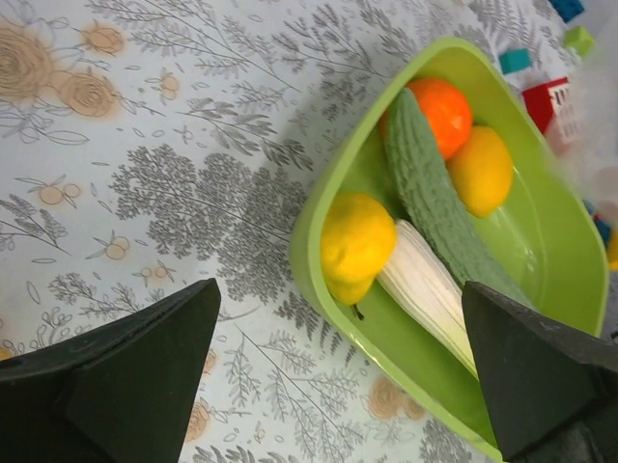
(1) I'd like the distance from the camera to point (179, 330). (Unit: centimeters)
Solution: I'd estimate 11.6 cm.
(2) How far apart, point to point, are point (410, 206) and point (473, 306) in centimeters?
Solution: Straight line: 22.3 cm.
(3) Give the depth of point (376, 193) relative to the camera. (Unit: centimeters)
Solution: Around 37.6 cm.
(4) How far does point (410, 206) lie from the point of view of this shot in centimeters?
Solution: 35.0 cm.
(5) Out of point (414, 251) and point (473, 306), which one is the farther away?
Solution: Point (414, 251).
(6) Give me the depth of point (477, 413). (Unit: centimeters)
Solution: 39.3 cm or so.
(7) Between point (376, 193) and point (179, 330), what's the distance in centimeters?
Solution: I'd say 28.5 cm.
(8) Could you estimate how far point (460, 152) is from the camera in centimeters?
Solution: Around 38.5 cm.
